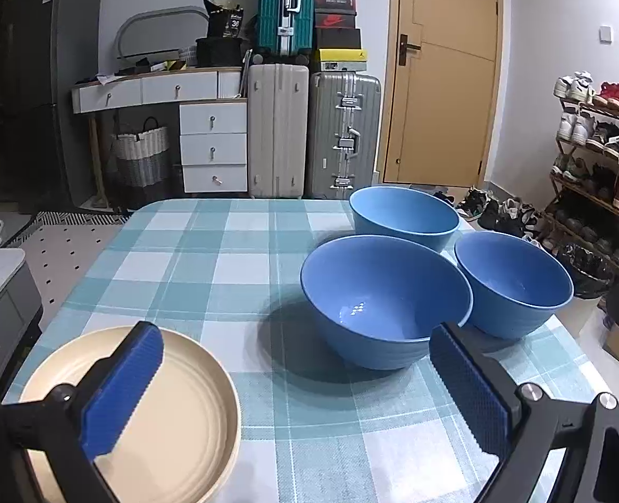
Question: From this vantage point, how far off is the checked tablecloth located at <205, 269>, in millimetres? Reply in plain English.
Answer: The depth of the checked tablecloth located at <205, 269> is 430 mm.

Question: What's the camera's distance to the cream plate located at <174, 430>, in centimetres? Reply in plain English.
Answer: The cream plate located at <174, 430> lies at roughly 21.7 cm from the camera.

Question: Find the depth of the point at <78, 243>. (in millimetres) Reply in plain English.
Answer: In this image, the depth of the point at <78, 243> is roughly 1228 mm.

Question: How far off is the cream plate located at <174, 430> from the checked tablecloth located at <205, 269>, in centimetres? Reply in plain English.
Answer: Measured in 3D, the distance from the checked tablecloth located at <205, 269> to the cream plate located at <174, 430> is 24.9 cm.

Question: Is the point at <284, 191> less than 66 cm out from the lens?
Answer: no

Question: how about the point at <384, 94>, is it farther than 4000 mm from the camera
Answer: no

